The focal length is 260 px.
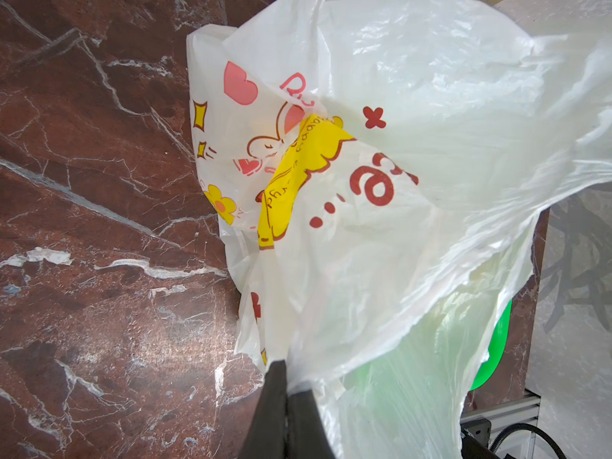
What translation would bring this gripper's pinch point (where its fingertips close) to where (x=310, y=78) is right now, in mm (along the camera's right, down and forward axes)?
(9, -132, 55)

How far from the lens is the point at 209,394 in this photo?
29.1cm

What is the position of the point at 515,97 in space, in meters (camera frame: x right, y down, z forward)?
(0.098, -0.058, 0.129)

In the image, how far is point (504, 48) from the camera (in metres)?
0.122

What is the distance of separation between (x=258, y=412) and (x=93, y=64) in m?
0.304

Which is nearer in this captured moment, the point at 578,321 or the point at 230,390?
the point at 230,390

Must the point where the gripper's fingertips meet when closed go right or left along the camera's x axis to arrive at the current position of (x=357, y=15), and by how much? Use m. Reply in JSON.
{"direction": "right", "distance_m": 0.033}

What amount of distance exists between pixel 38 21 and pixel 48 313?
239 mm

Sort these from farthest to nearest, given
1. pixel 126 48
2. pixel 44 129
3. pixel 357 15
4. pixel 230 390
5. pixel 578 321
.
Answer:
pixel 578 321 > pixel 230 390 > pixel 126 48 > pixel 44 129 > pixel 357 15

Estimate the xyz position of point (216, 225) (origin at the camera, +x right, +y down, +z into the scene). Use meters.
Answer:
(-0.101, -0.004, 0.283)

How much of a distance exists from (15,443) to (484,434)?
0.735 meters

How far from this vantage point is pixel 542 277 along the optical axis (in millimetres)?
650

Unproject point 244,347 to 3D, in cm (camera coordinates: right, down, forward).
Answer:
(-7.1, 12.5, 28.6)

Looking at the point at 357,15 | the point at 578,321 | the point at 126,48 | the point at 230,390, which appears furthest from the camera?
the point at 578,321

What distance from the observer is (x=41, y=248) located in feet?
0.694

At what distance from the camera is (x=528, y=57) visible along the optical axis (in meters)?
0.121

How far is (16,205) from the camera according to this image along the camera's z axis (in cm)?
20.2

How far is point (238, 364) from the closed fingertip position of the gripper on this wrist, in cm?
24.6

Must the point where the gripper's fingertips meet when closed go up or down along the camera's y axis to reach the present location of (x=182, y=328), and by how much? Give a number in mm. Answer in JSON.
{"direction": "down", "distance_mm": 52}

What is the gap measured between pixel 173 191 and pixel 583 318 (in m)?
0.872

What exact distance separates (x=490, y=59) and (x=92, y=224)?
0.313m

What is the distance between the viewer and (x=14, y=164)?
200 mm

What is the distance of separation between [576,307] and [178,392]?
2.757 feet

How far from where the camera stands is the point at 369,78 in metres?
0.145

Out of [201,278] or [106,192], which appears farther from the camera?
[201,278]

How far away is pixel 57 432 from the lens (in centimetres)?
22.6

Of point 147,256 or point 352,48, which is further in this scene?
point 147,256
